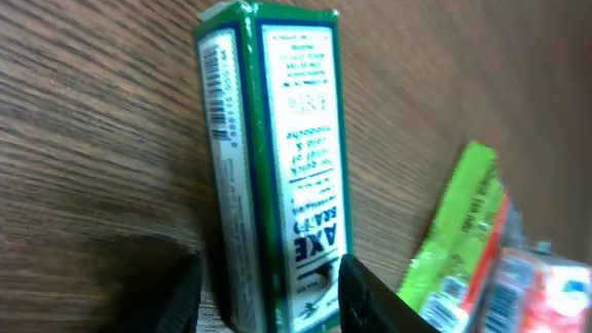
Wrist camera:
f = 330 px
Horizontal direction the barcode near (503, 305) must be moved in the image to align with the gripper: left.
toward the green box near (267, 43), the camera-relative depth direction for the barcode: closer
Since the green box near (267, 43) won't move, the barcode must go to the left in the image to meet it.
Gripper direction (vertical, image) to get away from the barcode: up.
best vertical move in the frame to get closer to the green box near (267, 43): up
